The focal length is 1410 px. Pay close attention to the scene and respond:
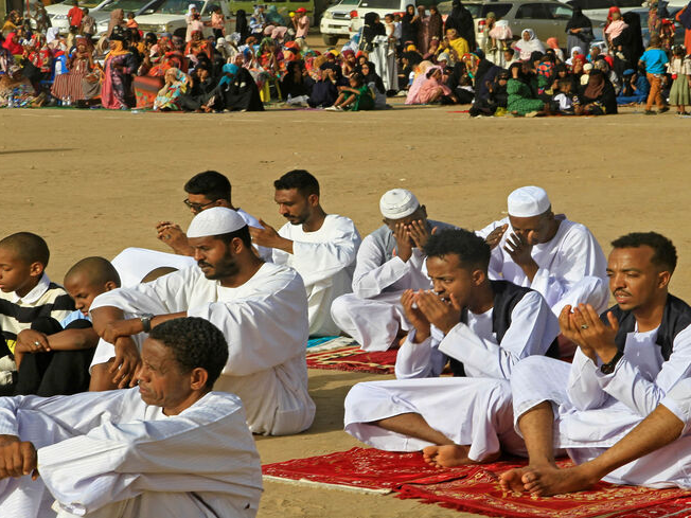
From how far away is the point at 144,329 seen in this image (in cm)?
555

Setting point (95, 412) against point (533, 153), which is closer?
point (95, 412)

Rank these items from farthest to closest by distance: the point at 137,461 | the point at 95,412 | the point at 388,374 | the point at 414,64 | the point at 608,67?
the point at 414,64 → the point at 608,67 → the point at 388,374 → the point at 95,412 → the point at 137,461

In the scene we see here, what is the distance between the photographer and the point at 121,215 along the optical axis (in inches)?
512

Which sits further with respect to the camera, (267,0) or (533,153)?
(267,0)

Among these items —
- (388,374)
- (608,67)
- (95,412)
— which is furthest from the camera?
(608,67)

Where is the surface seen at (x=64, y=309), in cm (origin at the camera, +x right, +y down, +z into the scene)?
(-126, 23, 632)

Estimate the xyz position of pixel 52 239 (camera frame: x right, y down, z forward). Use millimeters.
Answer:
(-2423, -158, 11696)

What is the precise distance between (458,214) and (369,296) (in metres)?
4.74

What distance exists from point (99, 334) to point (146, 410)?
1527mm

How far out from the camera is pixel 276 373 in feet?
19.9

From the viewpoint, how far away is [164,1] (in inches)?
1373

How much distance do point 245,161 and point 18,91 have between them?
40.2 ft

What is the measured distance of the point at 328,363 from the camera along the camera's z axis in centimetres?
770

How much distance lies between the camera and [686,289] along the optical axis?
30.7ft

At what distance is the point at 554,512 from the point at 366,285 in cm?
328

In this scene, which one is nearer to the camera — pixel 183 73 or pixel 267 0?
pixel 183 73

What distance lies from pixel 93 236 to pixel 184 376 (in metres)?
8.05

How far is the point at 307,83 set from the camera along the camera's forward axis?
27152mm

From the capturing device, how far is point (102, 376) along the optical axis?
18.2 ft

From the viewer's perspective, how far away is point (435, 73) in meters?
26.0

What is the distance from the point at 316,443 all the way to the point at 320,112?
62.2 ft

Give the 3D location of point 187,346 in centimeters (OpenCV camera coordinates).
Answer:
(-43, 24, 387)
